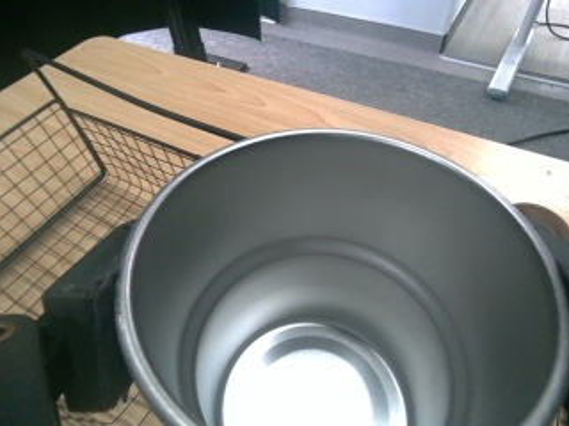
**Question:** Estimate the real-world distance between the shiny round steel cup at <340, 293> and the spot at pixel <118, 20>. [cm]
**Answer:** 145.7 cm

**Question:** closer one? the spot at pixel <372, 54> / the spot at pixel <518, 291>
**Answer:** The spot at pixel <518, 291>

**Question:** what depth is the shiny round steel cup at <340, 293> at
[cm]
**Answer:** 11.6 cm

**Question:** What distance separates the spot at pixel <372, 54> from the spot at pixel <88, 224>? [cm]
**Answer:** 165.7 cm

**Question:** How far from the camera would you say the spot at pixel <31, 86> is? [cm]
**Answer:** 44.9 cm

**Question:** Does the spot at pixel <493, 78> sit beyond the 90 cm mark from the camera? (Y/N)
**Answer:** Y

